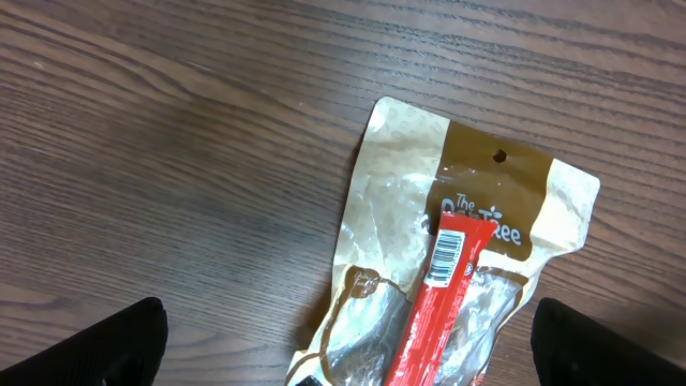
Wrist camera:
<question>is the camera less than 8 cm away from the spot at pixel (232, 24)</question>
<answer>no</answer>
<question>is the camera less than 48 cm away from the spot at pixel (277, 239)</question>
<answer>yes</answer>
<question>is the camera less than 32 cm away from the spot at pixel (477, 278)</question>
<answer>yes</answer>
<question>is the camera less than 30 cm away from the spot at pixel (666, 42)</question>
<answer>yes</answer>
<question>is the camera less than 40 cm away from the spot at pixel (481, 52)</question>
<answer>yes</answer>
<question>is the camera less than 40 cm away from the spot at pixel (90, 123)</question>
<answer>yes</answer>
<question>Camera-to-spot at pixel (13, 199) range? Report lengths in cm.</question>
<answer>19.8</answer>
